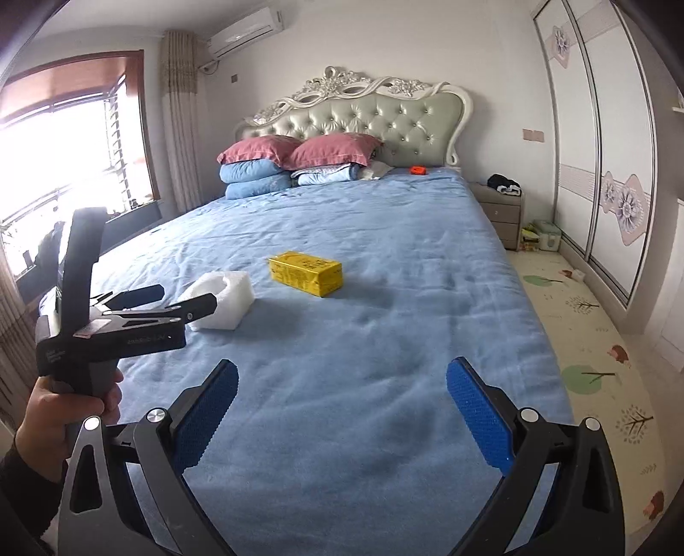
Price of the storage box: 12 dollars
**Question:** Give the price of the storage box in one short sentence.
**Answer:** The storage box costs 12 dollars.

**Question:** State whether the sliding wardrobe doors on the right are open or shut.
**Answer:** Shut

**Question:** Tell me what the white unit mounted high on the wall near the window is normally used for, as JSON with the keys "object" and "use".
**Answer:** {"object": "air conditioner", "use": "cooling or heating the air in a room"}

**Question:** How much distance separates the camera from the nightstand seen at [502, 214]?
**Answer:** 150.1 cm

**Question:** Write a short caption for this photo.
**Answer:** Robot gripper facing a bed

